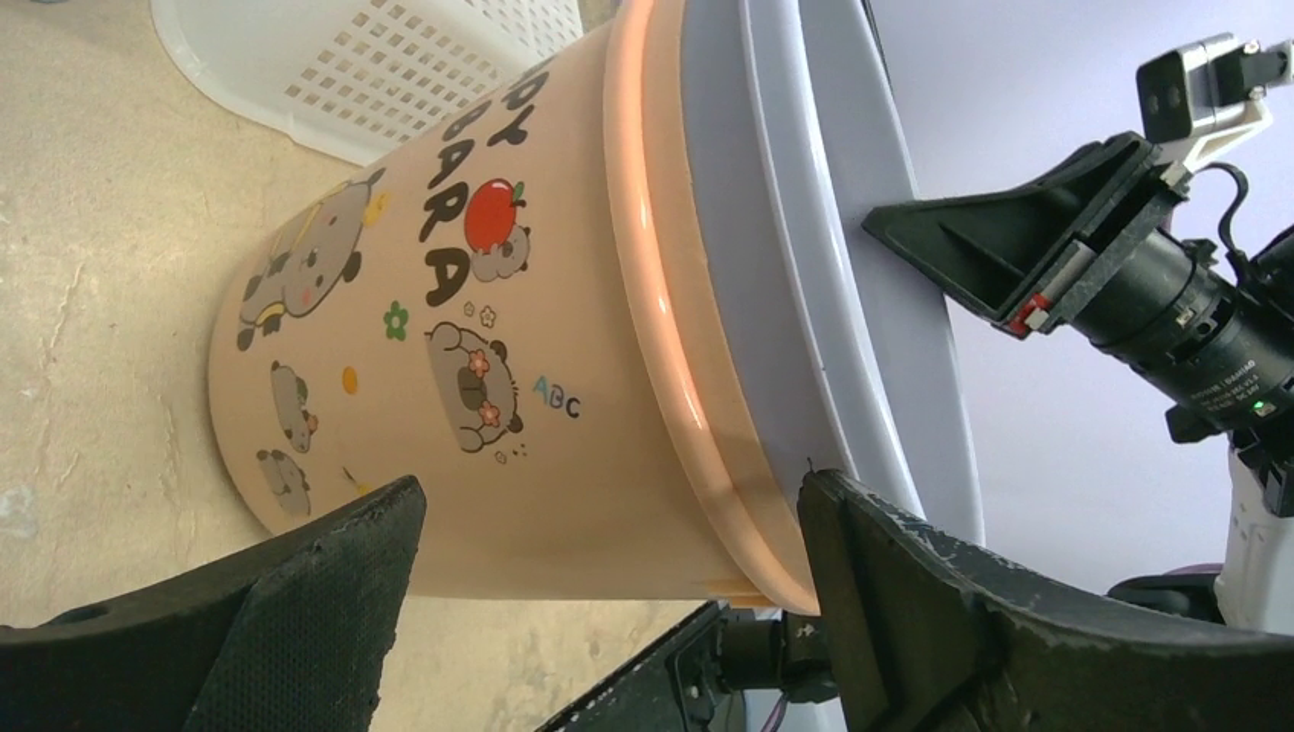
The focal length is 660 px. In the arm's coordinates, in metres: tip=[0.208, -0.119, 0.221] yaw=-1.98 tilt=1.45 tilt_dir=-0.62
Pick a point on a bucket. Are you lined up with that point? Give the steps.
Bucket: pixel (492, 334)
Where the gripper would land, going straight down: (124, 574)
Offset right in the image ≈ -0.015 m (measured parallel to the ground, though from here the point appears right of the landing spot)
Offset up in the image ≈ 0.042 m
Image right, in the arm's axes = (cos(yaw), sin(yaw)) = (cos(-1.98), sin(-1.98)) = (-0.398, -0.917)
Image up, in the arm's axes = (-sin(yaw), cos(yaw)) = (0.917, -0.398)
Move = offset right * image right + offset up * image up = -0.015 * (-0.398, -0.917) + 0.042 * (0.917, -0.398) = (0.044, -0.003) m
Goal = tip + move = (0.208, -0.119) + (0.044, -0.003) = (0.252, -0.122) m
Distance to move = sqrt(0.044^2 + (-0.003)^2) = 0.044 m
Lined up (within 0.02 m)? 0.044 >= 0.02, so no
